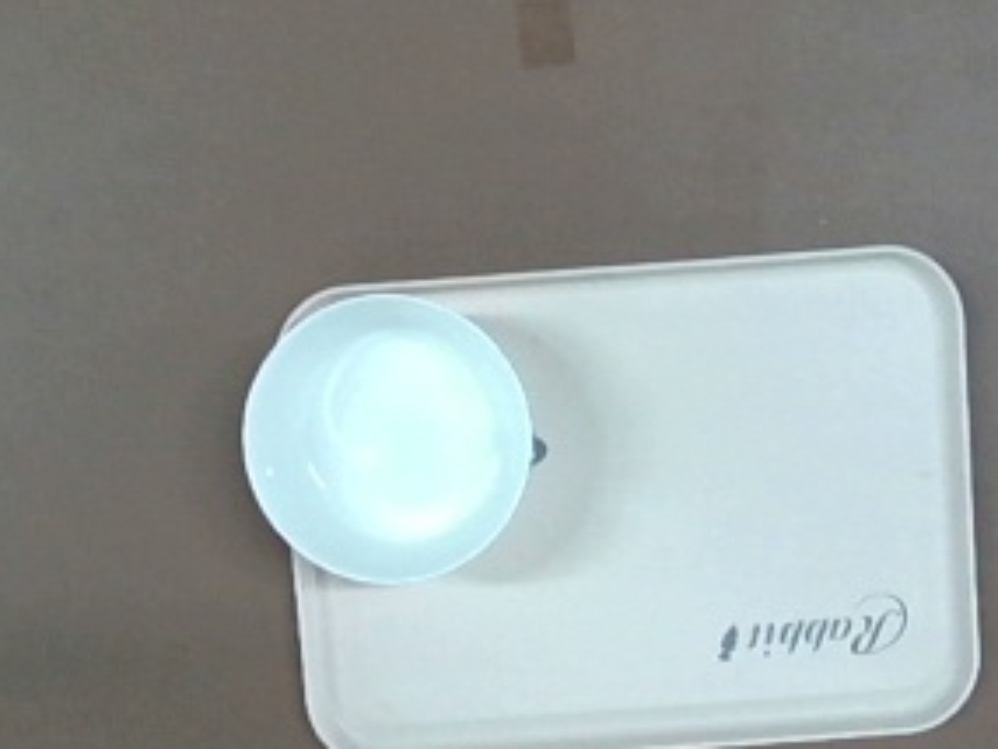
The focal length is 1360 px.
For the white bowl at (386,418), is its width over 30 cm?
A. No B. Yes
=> A
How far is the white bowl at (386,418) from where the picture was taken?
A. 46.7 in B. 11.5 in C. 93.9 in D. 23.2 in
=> D
